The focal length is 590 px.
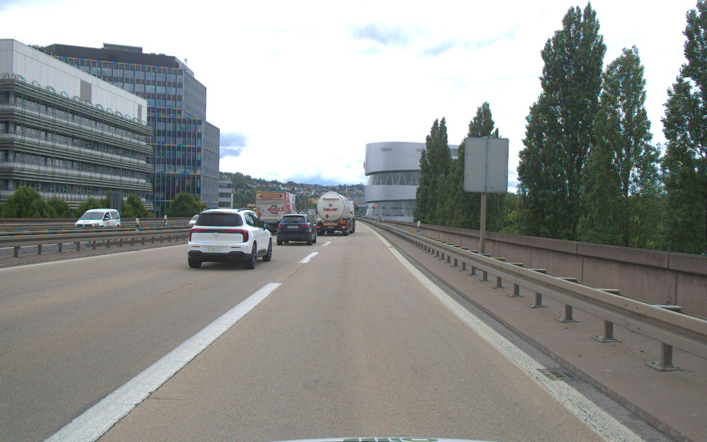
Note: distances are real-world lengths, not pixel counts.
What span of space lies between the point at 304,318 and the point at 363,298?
2429 mm

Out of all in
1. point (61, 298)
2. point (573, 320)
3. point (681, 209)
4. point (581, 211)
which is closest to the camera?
point (573, 320)

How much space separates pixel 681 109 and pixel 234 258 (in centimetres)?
2024

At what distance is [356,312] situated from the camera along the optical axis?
959cm

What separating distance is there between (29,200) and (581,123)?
181ft

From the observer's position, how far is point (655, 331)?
5693 mm

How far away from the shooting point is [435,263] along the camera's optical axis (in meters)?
19.0

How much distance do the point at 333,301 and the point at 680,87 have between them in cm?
2187

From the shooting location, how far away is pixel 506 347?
287 inches

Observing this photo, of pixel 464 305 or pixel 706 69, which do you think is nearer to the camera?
pixel 464 305

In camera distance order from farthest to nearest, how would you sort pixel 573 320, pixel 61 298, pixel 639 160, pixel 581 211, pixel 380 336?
1. pixel 581 211
2. pixel 639 160
3. pixel 61 298
4. pixel 573 320
5. pixel 380 336

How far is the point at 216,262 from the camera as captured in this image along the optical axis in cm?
1551

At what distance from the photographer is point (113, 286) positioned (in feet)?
40.9

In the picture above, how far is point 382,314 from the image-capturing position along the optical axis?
947 cm

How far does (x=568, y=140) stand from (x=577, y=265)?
35.4m

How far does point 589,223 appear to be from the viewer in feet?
117

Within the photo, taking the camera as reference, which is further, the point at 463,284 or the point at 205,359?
the point at 463,284

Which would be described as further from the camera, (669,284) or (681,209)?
(681,209)

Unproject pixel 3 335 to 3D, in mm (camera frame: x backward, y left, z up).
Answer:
(-7203, 4313, -1360)

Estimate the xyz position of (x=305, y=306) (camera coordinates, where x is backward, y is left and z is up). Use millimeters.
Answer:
(-10262, 931, -1459)

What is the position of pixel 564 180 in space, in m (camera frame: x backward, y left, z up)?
(-43.28, -14.95, 2.58)

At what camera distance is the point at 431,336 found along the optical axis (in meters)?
7.85

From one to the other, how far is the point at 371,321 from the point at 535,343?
2.47 m
